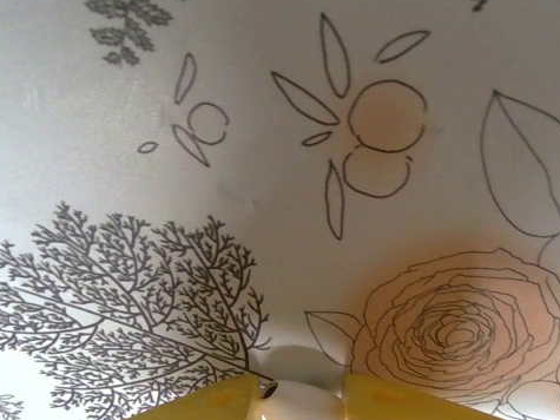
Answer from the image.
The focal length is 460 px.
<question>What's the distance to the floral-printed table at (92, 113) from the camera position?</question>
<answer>About 65 mm</answer>
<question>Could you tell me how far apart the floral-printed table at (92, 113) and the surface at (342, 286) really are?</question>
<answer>About 47 mm</answer>
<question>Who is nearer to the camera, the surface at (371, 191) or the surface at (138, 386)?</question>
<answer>The surface at (371, 191)</answer>
